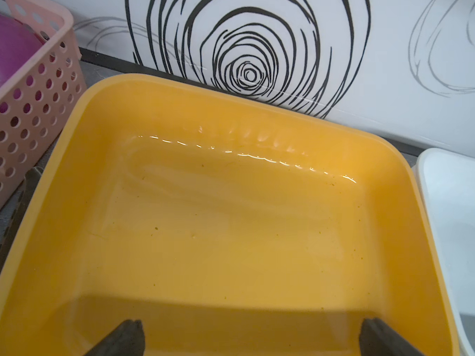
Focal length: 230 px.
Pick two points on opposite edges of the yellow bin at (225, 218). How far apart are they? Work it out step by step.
True size: about 34.3 cm
Edge pixels: (15, 239), (431, 237)
Apparent size = sqrt((431 - 15)^2 + (239 - 237)^2) = 416 px
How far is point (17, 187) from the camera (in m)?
0.219
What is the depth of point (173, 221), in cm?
24.7
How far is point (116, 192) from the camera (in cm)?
24.0
